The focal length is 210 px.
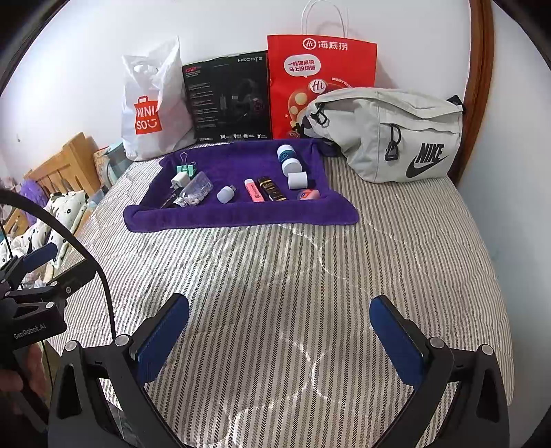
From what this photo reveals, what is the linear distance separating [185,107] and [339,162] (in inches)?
16.19

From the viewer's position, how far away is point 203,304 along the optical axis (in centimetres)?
24.4

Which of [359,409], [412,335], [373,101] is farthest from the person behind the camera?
[373,101]

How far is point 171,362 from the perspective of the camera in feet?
0.64

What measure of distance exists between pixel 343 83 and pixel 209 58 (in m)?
0.31

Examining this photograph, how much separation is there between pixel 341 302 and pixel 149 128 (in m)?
0.56

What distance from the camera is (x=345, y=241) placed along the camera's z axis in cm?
29.6

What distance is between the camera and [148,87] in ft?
1.16

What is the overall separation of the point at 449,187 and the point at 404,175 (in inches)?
6.74

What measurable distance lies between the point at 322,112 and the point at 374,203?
195mm

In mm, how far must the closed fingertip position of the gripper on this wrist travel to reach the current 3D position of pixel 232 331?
131

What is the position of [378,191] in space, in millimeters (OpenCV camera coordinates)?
(189, -82, 367)

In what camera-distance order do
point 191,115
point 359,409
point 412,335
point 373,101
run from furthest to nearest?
1. point 191,115
2. point 373,101
3. point 359,409
4. point 412,335

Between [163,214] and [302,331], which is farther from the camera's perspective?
[163,214]

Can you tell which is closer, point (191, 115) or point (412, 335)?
point (412, 335)

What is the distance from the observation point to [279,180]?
1.267 feet

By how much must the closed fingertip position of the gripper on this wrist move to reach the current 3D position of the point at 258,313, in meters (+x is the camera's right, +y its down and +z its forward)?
(-0.026, 0.055, 0.106)

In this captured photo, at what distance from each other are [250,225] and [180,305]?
22.9 cm

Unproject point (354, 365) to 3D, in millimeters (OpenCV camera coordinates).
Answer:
(81, 142, 189)

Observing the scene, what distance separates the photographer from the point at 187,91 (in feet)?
1.32

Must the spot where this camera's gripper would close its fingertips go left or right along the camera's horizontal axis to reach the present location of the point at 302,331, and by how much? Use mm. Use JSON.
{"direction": "right", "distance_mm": 24}

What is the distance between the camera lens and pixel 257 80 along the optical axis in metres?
0.38

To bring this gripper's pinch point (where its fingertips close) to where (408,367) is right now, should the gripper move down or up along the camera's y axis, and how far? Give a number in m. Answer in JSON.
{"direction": "down", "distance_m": 0.018}

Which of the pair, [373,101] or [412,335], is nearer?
[412,335]

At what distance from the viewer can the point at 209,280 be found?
0.874 ft

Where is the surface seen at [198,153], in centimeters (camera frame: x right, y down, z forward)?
(-18.8, -18.6, 43.7)

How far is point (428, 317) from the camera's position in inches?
8.29
